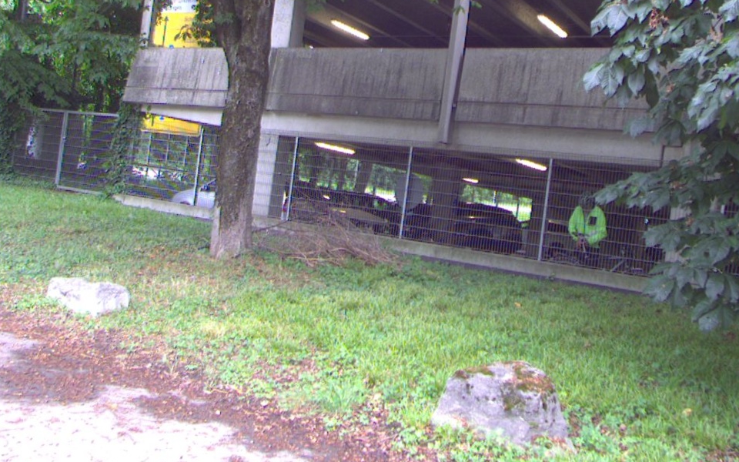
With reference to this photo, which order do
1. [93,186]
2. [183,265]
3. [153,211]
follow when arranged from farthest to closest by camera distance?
[93,186]
[153,211]
[183,265]

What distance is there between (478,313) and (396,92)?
6663 mm

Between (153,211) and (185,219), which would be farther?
(153,211)

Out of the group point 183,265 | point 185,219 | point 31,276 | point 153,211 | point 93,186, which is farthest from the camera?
point 93,186

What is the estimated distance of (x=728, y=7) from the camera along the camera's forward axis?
9.06ft

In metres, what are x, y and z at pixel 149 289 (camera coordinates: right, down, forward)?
(-2.11, 0.54, 7.42)

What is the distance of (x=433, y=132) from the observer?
42.1 feet

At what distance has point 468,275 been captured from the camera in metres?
10.9

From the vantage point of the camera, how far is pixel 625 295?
415 inches

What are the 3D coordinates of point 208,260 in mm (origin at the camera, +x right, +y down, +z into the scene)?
(-1850, 328, 8848)

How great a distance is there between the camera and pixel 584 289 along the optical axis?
1068 centimetres

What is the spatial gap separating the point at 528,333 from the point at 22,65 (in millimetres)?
15587

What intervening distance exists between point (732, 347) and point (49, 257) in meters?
7.06

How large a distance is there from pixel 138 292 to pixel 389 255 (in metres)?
3.94

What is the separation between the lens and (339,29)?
63.6ft

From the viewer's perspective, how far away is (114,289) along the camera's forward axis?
6467 millimetres

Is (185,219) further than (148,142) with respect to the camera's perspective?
No

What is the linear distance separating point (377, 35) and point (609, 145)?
10601 mm

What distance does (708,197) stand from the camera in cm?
515

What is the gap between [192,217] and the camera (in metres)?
15.5

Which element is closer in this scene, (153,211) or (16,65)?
(153,211)

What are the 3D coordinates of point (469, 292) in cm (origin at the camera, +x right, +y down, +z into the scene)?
(111, 65, 849)

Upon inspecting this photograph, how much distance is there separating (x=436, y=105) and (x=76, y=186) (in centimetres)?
1148
